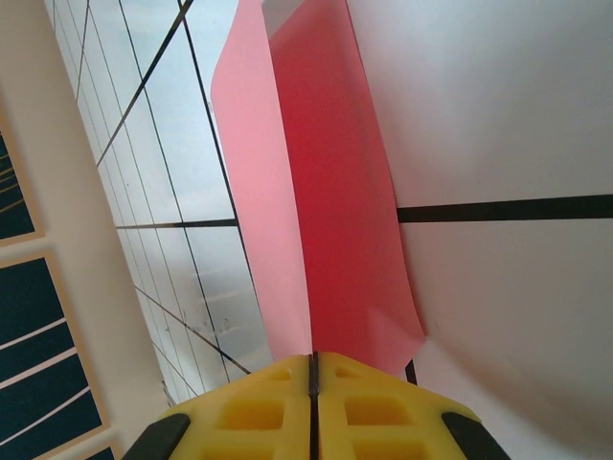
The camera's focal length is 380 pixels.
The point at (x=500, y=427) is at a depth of 9.1 cm.
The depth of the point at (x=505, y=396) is 8.7 cm.
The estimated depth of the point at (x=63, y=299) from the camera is 61.5 cm.
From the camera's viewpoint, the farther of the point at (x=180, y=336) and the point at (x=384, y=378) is the point at (x=180, y=336).
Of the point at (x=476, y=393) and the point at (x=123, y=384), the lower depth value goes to the point at (x=476, y=393).
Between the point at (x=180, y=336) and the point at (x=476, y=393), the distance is 37.4 cm.
